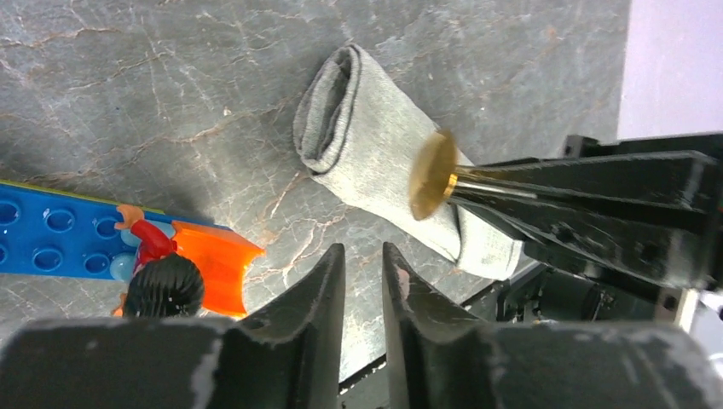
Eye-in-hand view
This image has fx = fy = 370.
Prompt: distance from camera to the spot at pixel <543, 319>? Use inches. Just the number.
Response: 18.8

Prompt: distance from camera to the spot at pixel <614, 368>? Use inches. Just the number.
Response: 1.2

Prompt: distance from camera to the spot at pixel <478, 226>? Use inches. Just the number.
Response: 12.9

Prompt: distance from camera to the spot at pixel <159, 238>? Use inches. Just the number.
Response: 5.4

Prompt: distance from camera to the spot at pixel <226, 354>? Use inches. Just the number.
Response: 1.3

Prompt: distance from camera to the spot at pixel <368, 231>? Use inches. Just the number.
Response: 11.1

